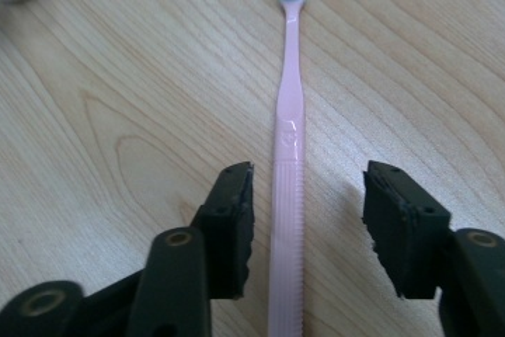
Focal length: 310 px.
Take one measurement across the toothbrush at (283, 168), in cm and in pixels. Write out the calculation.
Real span ≈ 1.2 cm
Edge pixels: (273, 168), (301, 168)
Span in the image = 301 - 273 = 28 px
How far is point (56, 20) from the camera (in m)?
0.152
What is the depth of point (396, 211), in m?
0.076
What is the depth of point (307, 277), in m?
0.122
